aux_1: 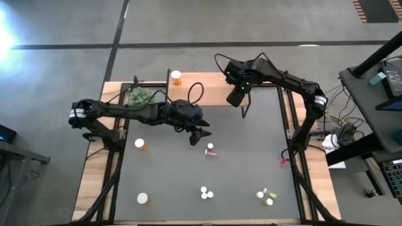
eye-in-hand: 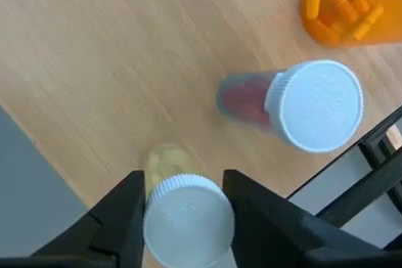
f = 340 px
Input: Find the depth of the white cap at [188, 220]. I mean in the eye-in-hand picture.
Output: roughly 9.2 cm
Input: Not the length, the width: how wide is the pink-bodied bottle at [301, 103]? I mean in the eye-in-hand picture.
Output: roughly 2.2 cm
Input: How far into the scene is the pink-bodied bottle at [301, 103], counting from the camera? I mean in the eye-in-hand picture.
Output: roughly 9.3 cm
